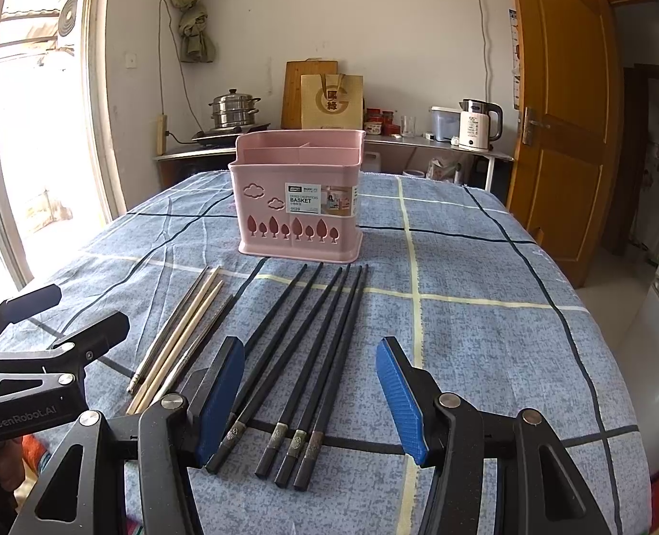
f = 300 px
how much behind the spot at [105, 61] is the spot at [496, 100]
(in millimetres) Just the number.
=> 504
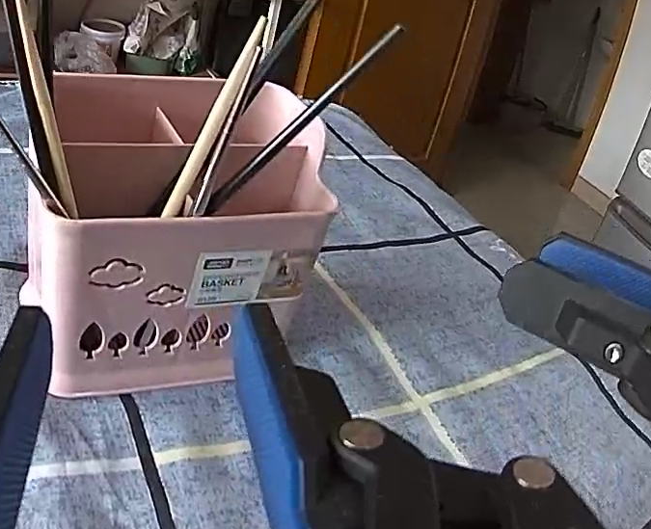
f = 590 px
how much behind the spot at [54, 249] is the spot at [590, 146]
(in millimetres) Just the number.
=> 2607
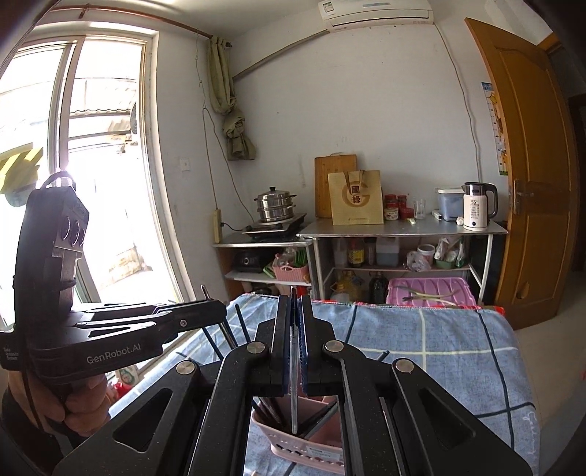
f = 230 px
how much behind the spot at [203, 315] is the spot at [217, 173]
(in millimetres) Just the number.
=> 1371
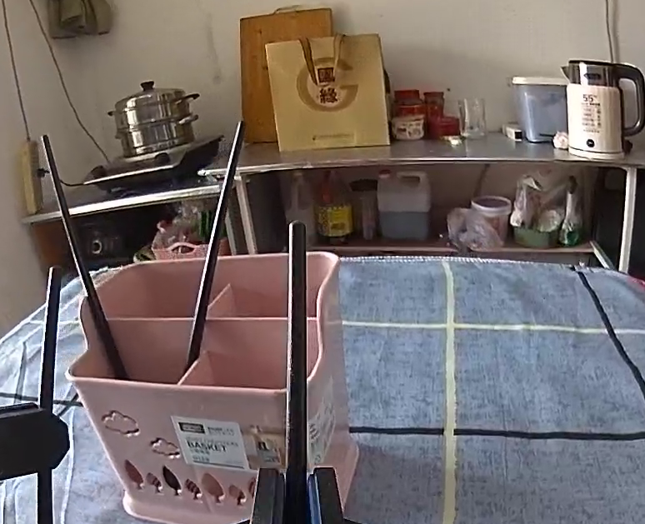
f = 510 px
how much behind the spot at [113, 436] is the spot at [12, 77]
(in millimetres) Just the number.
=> 1084
